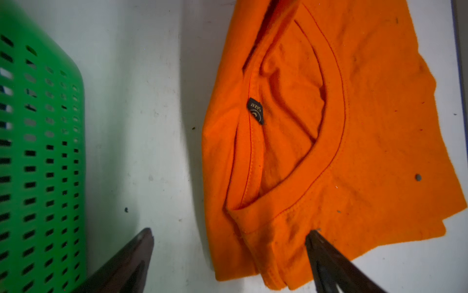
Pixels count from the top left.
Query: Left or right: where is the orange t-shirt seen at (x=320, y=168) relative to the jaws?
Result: right
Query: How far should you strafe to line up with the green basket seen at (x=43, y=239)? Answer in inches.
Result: 4.2 in left
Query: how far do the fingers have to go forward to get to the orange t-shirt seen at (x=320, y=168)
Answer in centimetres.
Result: about 4.8 cm
